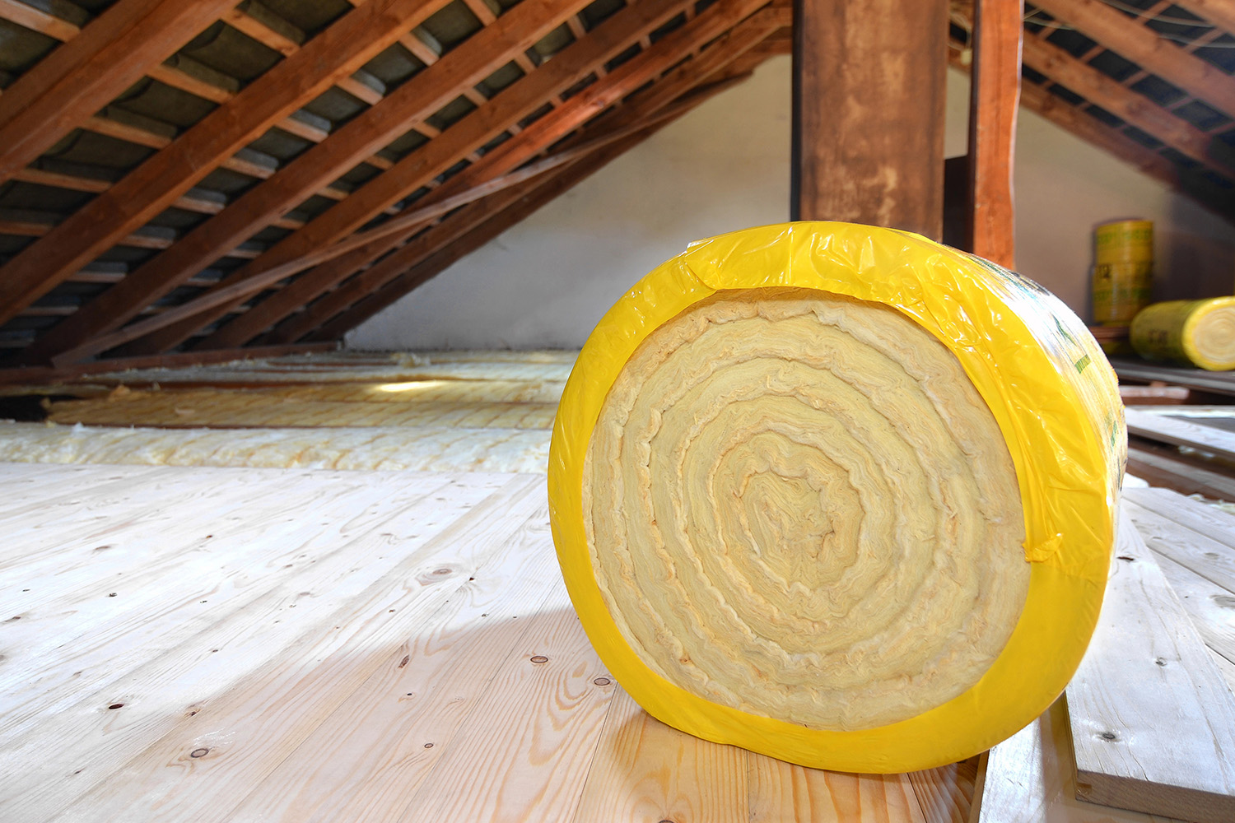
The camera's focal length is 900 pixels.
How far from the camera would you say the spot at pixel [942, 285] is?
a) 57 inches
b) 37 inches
b
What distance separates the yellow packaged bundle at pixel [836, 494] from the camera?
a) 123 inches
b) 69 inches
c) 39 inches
c
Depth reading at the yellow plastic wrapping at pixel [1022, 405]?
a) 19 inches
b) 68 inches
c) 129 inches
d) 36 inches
d
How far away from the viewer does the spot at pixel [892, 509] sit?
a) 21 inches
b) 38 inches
b
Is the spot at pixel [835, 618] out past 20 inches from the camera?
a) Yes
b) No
a
